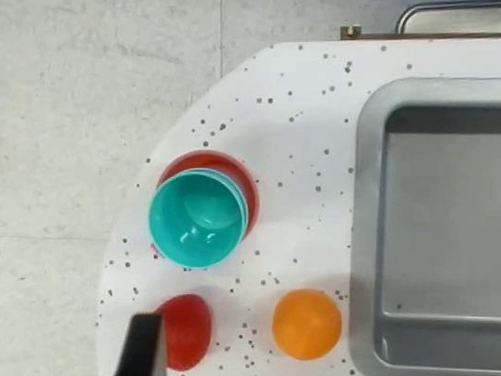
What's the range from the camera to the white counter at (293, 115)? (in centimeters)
~40.5cm

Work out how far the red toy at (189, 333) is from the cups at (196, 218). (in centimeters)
~9.3cm

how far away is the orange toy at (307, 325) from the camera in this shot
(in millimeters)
~393mm

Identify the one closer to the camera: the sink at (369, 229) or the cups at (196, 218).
The cups

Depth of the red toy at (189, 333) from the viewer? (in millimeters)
~415mm

